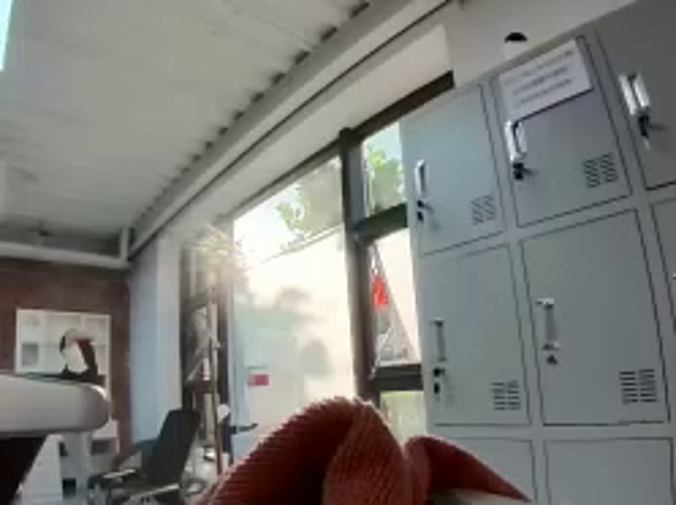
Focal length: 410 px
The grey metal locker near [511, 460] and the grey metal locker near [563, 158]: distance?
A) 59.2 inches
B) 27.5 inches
B)
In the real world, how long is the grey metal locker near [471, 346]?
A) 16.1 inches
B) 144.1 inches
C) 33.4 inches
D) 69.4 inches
A)
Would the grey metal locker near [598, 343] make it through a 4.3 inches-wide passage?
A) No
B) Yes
A)
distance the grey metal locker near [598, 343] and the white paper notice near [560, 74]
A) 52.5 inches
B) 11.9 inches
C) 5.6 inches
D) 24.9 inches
D)
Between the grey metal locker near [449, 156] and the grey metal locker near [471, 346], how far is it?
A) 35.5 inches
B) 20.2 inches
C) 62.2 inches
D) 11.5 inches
B)
